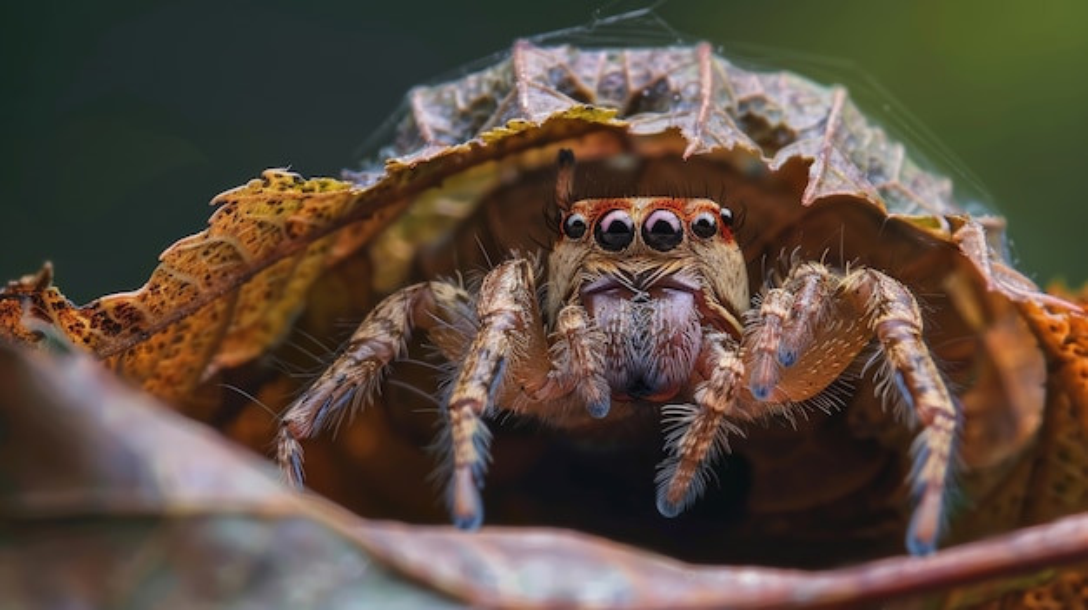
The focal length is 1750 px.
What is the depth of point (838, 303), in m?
0.042
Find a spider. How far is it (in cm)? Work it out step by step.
Location: (642, 348)
Edge pixels: (344, 348), (928, 353)
Span in pixels = √((928 - 344)² + (353 - 348)²) = 584 px
Real span ≈ 1.4 cm
Depth = focal length × real span / span in pixels = 1750 × 1.4 / 584 = 4.2 cm
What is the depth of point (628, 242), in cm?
4.3
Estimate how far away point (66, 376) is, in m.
0.028
